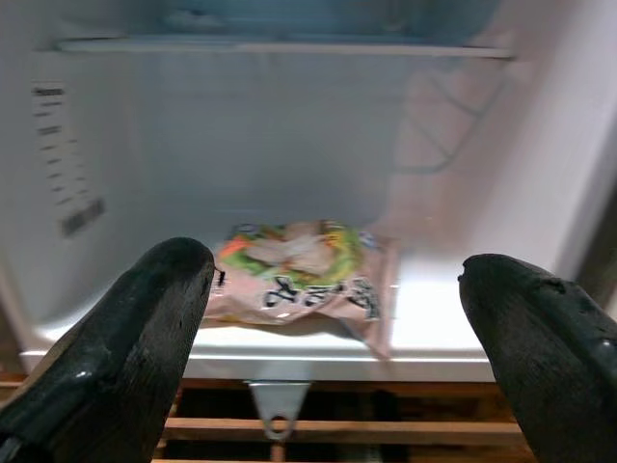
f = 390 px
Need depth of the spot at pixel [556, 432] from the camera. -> 6.8 cm
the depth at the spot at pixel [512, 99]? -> 29.4 cm
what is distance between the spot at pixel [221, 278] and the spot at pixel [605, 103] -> 26.0 cm
